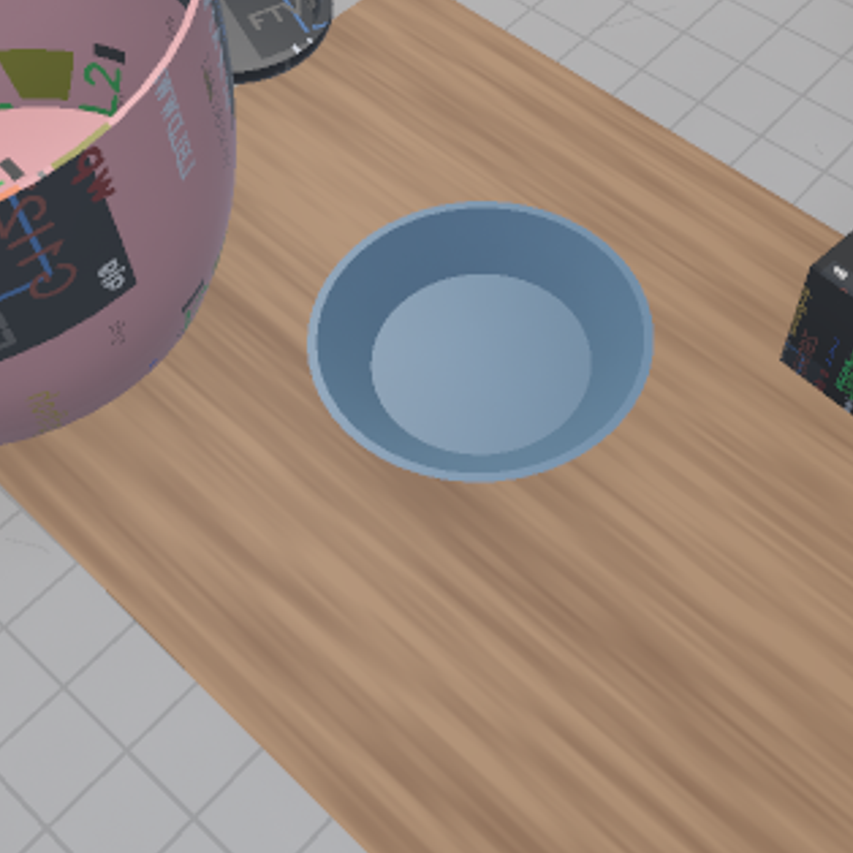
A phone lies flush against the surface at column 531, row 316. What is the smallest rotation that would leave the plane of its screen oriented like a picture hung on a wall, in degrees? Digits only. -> 90
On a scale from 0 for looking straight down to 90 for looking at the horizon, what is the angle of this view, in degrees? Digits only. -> 32
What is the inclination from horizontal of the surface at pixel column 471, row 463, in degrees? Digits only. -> 42
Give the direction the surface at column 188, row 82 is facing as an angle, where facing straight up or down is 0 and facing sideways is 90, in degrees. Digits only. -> 89
